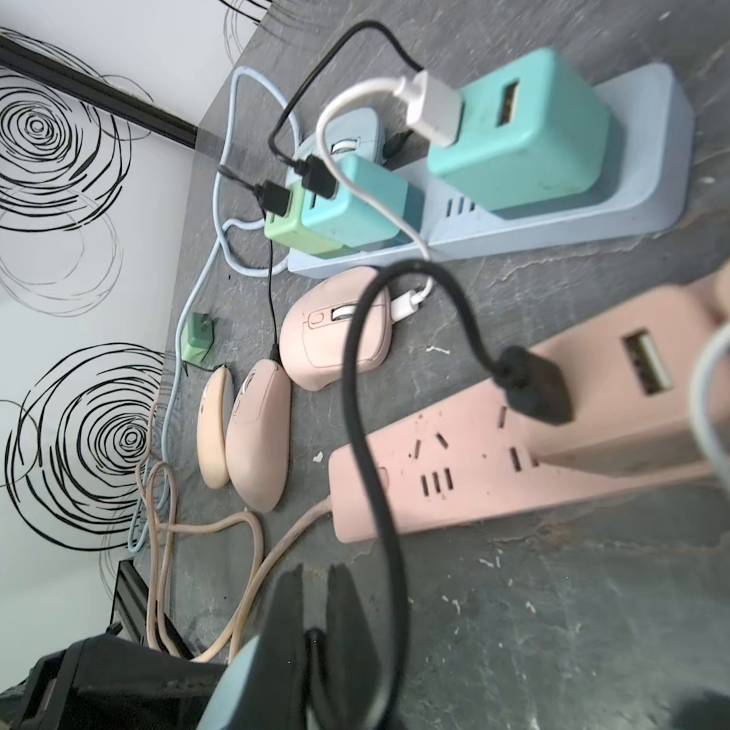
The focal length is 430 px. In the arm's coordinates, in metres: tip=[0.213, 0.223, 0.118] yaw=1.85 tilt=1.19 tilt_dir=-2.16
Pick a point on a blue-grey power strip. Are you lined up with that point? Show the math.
Blue-grey power strip: at (634, 205)
Where the gripper would land, going straight down: (586, 558)
Offset right in the image ≈ 0.046 m
Offset up in the image ≈ 0.098 m
Image right, in the arm's axes = (cos(yaw), sin(yaw)) = (cos(1.85), sin(1.85)) = (-0.276, 0.961)
Image up, in the arm's axes = (-sin(yaw), cos(yaw)) = (-0.961, -0.276)
Move = offset right × image right + offset up × image up = 0.046 × (-0.276, 0.961) + 0.098 × (-0.961, -0.276) = (-0.107, 0.017) m
Target = tip + move = (0.213, 0.223) + (-0.107, 0.017) = (0.106, 0.240) m
Distance to move = √((-0.107)² + 0.017²) = 0.108 m
Lined up (within 0.02 m)? 0.108 ≥ 0.02, so no
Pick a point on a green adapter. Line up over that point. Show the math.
Green adapter: at (528, 151)
Where the gripper would land, going straight down: (586, 558)
Offset right in the image ≈ 0.039 m (measured in the arm's xy plane; from this camera angle, the point appears left of the landing spot)
Offset up in the image ≈ 0.102 m
Image right, in the arm's axes = (cos(yaw), sin(yaw)) = (cos(1.85), sin(1.85)) = (-0.276, 0.961)
Image up, in the arm's axes = (-sin(yaw), cos(yaw)) = (-0.961, -0.276)
Move = offset right × image right + offset up × image up = 0.039 × (-0.276, 0.961) + 0.102 × (-0.961, -0.276) = (-0.109, 0.009) m
Target = tip + move = (0.213, 0.223) + (-0.109, 0.009) = (0.104, 0.232) m
Distance to move = √((-0.109)² + 0.009²) = 0.109 m
Lined up to begin with (within 0.02 m)? 0.109 ≥ 0.02, so no
